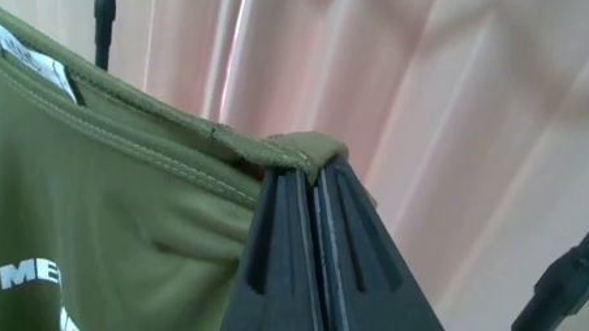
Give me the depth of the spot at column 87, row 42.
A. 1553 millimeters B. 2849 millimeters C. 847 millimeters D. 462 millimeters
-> C.
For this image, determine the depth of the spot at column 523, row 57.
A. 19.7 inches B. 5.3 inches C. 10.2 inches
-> A.
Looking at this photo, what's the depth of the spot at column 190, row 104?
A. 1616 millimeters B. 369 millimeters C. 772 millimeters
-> C.
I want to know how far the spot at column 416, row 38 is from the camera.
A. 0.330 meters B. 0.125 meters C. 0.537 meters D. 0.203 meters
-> C.
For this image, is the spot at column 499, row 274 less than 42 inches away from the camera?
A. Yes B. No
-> A.
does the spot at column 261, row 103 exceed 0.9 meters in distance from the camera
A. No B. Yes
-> A.
